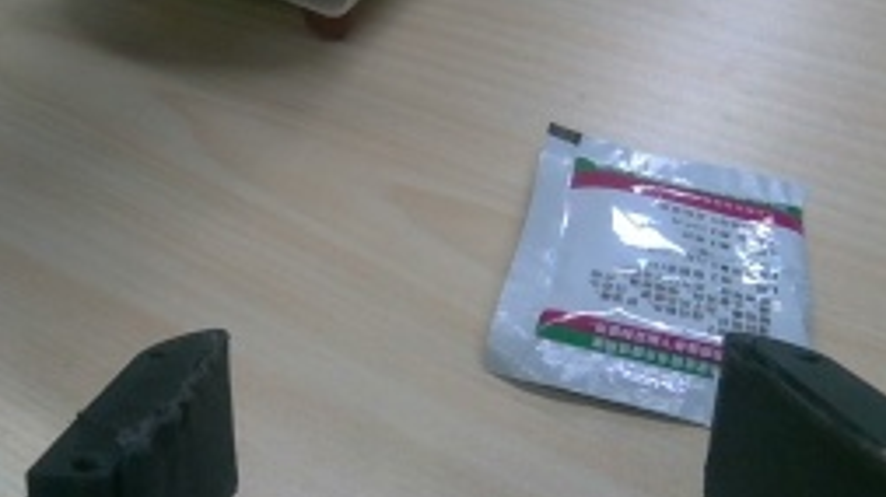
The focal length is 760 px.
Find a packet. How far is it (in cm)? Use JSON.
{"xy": [656, 264], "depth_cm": 17.5}
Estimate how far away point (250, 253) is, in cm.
18.9
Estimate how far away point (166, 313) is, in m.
0.177
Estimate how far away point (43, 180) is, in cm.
20.6
